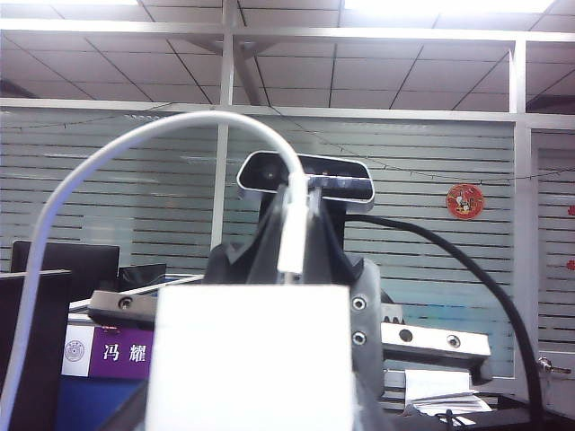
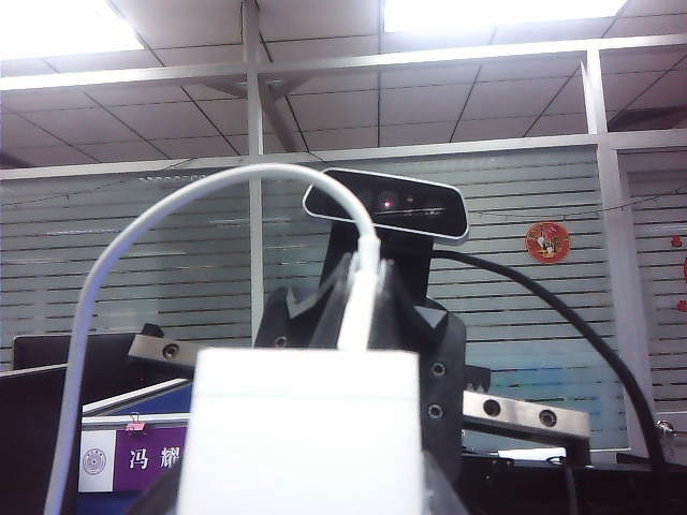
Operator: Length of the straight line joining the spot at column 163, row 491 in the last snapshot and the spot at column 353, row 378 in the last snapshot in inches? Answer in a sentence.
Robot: The distance separating the spot at column 163, row 491 in the last snapshot and the spot at column 353, row 378 in the last snapshot is roughly 1.5 inches.
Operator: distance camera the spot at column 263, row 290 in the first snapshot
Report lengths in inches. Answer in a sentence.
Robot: The z-distance from the camera to the spot at column 263, row 290 in the first snapshot is 3.4 inches.
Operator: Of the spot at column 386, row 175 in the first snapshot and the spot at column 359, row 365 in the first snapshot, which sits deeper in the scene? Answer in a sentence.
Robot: Between the spot at column 359, row 365 in the first snapshot and the spot at column 386, row 175 in the first snapshot, the one that lies farther from the camera is the spot at column 386, row 175 in the first snapshot.
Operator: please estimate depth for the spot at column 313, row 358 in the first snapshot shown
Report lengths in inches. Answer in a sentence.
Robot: The spot at column 313, row 358 in the first snapshot shown sits 3.3 inches from the camera.
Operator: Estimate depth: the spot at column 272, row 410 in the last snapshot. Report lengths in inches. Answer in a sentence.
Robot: Seen from the camera, the spot at column 272, row 410 in the last snapshot lies at a depth of 3.4 inches.
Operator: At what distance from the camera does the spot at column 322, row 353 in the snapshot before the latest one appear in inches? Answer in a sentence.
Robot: Seen from the camera, the spot at column 322, row 353 in the snapshot before the latest one lies at a depth of 3.3 inches.
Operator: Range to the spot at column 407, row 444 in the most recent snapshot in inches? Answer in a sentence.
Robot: From where the picture was taken, the spot at column 407, row 444 in the most recent snapshot is about 3.3 inches away.
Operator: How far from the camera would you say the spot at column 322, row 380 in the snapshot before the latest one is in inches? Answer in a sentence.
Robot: Looking through the camera, the spot at column 322, row 380 in the snapshot before the latest one is about 3.3 inches away.
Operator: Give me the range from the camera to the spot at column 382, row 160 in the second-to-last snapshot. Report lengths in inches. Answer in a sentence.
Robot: In camera coordinates, the spot at column 382, row 160 in the second-to-last snapshot has a depth of 42.1 inches.
